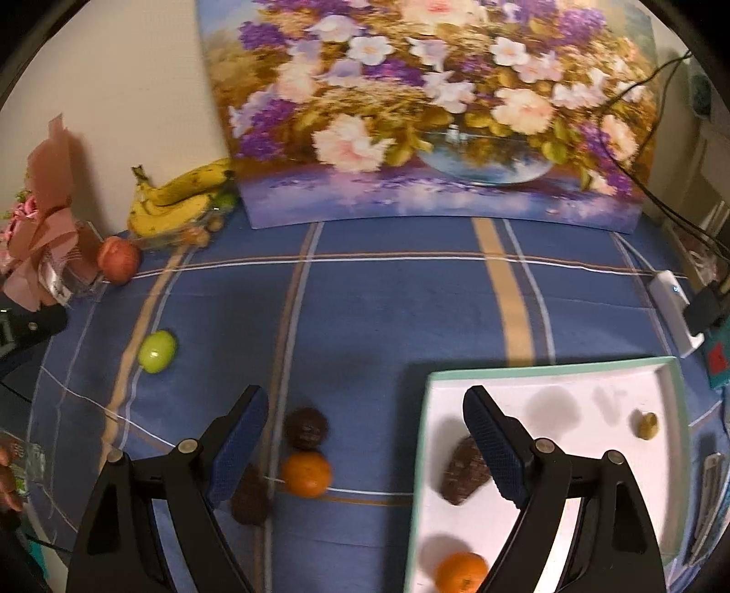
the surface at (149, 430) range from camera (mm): 213
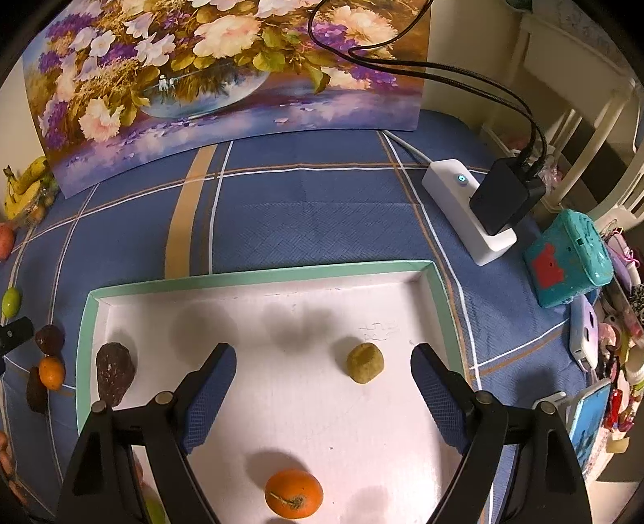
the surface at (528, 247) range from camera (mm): 223
